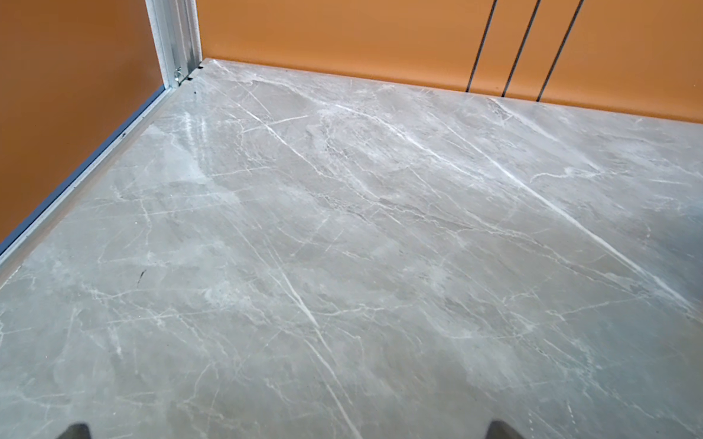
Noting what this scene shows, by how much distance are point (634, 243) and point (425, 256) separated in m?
0.144

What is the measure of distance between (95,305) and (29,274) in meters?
0.051

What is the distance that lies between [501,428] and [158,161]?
0.290 metres

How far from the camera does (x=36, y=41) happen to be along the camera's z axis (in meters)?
0.276

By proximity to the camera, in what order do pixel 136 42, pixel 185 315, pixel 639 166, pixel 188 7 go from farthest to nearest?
pixel 188 7 → pixel 136 42 → pixel 639 166 → pixel 185 315

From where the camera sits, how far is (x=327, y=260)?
25.1 cm

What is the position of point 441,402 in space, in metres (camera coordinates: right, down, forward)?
(0.041, 0.082, 0.199)

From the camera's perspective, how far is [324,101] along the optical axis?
390mm

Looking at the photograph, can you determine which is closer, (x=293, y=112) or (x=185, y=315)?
(x=185, y=315)

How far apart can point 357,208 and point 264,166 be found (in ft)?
0.270

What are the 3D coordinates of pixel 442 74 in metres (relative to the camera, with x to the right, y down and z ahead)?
(0.097, -0.153, 0.466)

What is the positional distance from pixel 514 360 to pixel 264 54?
1.333 feet

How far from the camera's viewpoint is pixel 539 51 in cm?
44.0

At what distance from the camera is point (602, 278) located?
271 millimetres

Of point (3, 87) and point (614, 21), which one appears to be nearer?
point (3, 87)

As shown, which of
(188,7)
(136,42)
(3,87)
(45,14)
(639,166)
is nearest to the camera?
(3,87)

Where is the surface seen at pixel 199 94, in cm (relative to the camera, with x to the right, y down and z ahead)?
(-15.3, -11.8, 37.8)

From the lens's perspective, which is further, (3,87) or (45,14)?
(45,14)

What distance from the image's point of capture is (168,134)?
0.324 metres

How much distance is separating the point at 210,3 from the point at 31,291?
0.364m

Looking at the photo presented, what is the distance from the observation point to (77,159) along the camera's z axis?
33.9 centimetres

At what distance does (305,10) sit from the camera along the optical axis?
0.437 m

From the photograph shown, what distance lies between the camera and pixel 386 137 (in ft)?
1.169
